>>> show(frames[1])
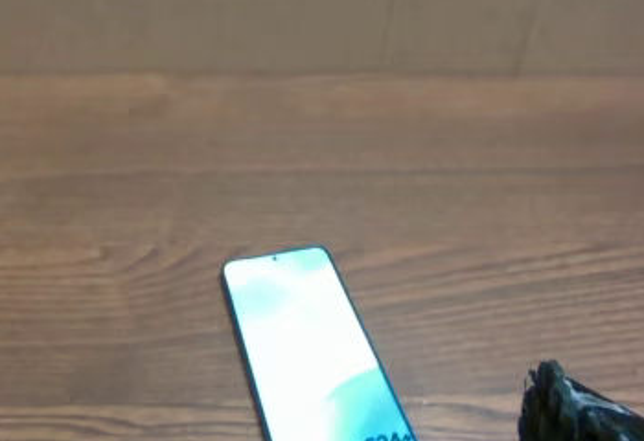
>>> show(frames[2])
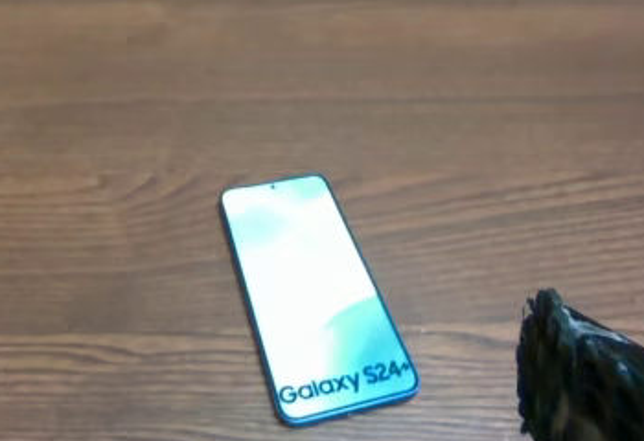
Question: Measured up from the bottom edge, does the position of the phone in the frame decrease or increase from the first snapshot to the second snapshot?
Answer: increase

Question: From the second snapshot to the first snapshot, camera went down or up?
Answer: up

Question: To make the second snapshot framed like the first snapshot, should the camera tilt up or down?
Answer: up

